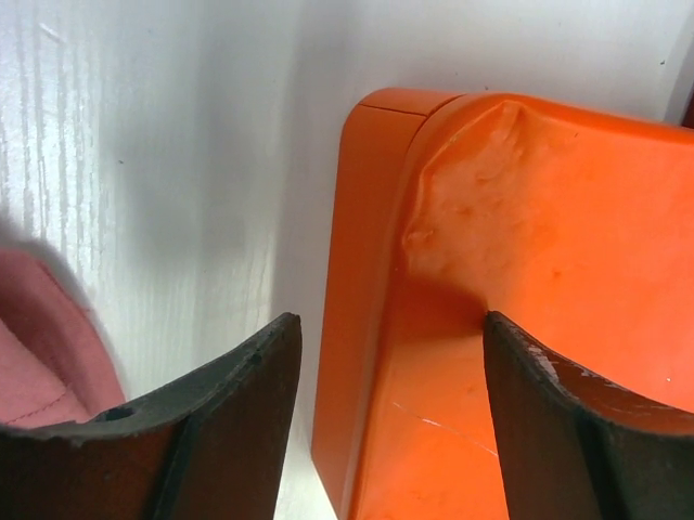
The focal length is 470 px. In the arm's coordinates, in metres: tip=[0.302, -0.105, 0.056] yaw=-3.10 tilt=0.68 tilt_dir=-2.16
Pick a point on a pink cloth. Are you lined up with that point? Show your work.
Pink cloth: at (20, 363)
Where the gripper would land if lowered straight down: (390, 320)
Error right in the picture ≈ -0.103 m
Error up in the picture ≈ -0.001 m
Picture right, in the arm's axes = (cos(yaw), sin(yaw)) = (cos(-3.10), sin(-3.10)) = (-0.999, -0.042)
Picture up, in the arm's axes = (-sin(yaw), cos(yaw)) = (0.042, -0.999)
Move = error right × picture right + error up × picture up = -0.103 × (-0.999, -0.042) + (-0.001) × (0.042, -0.999) = (0.103, 0.005) m
Target = tip + move = (0.302, -0.105) + (0.103, 0.005) = (0.405, -0.100) m
Distance to move = √(0.103² + 0.005²) = 0.103 m
Lined up (within 0.02 m)? 0.103 ≥ 0.02, so no
